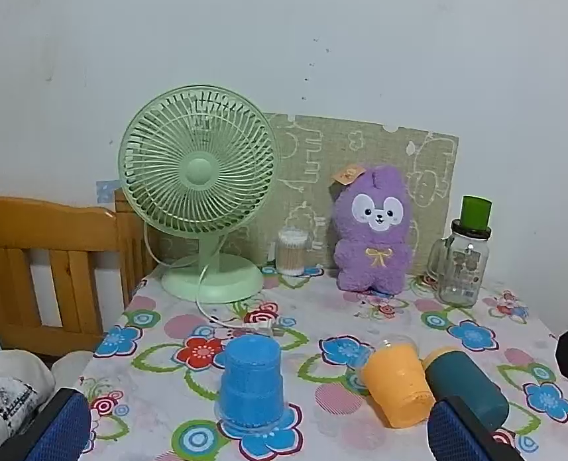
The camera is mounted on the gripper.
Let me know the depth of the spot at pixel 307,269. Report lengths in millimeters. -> About 780 millimeters
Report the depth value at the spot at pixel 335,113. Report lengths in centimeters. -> About 71.0 centimeters
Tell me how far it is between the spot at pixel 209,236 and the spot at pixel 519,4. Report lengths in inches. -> About 30.0 inches
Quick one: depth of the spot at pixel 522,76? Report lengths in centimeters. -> About 68.2 centimeters
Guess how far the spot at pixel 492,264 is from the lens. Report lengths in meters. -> About 0.794 meters
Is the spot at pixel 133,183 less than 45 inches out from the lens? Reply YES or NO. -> YES
